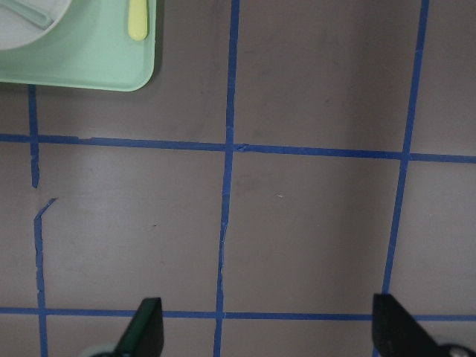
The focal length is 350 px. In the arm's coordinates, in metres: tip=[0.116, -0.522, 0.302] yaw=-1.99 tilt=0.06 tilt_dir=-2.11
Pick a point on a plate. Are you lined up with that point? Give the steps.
Plate: at (18, 33)
Where the gripper would land: (236, 197)
Gap right in the image ≈ -0.254 m
Gap up in the image ≈ 0.209 m
Image right, in the arm's axes = (cos(yaw), sin(yaw)) = (cos(-1.99), sin(-1.99)) = (-0.407, -0.913)
Image up, in the arm's axes = (-sin(yaw), cos(yaw)) = (0.913, -0.407)
Move = gap right × image right + gap up × image up = -0.254 × (-0.407, -0.913) + 0.209 × (0.913, -0.407) = (0.294, 0.147) m
Target = tip + move = (0.116, -0.522) + (0.294, 0.147) = (0.410, -0.375) m
Distance to move = √(0.294² + 0.147²) = 0.329 m
Lined up (within 0.02 m)? 0.329 ≥ 0.02, so no
